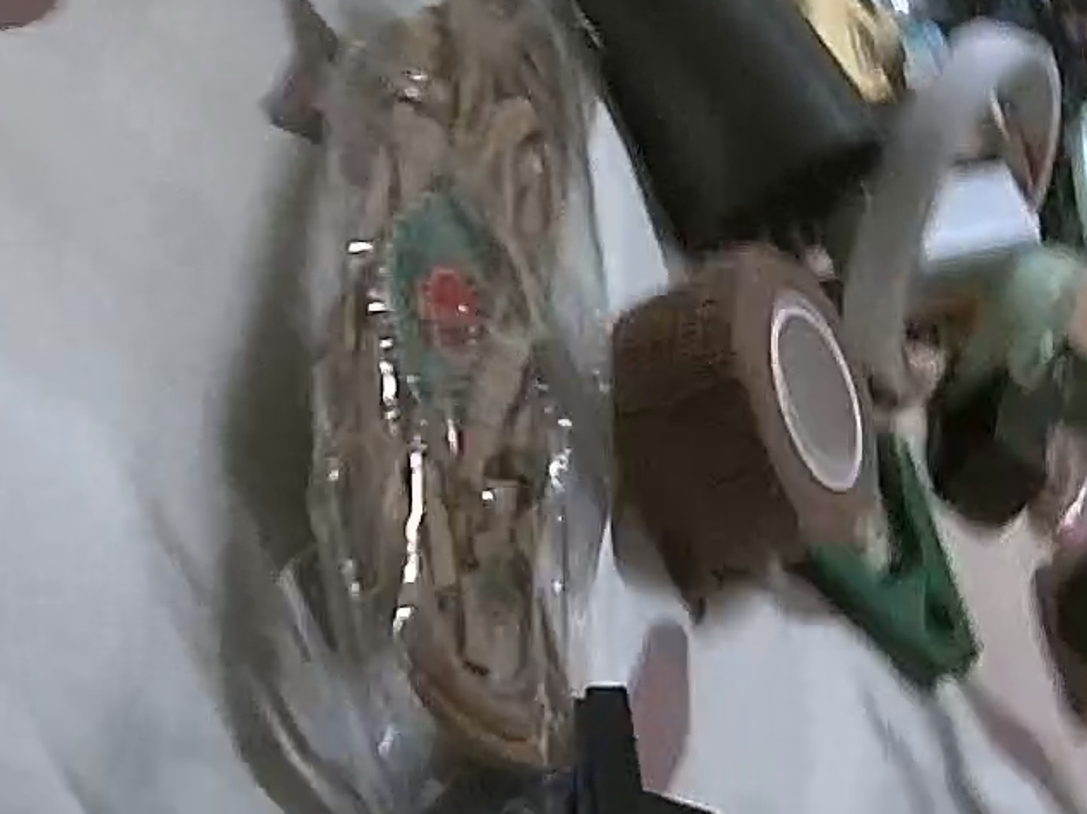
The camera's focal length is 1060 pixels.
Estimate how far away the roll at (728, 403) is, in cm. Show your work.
Real size: about 4.4 cm
Edges: (685, 280), (784, 560)
Size in pixels = sqrt((784 - 685)^2 + (560 - 280)^2) = 297 px
Depth = focal length * real size / size in pixels = 1060 * 4.4 / 297 = 15.7 cm
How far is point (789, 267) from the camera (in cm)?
16.6
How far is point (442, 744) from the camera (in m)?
0.105
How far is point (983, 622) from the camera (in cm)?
23.3
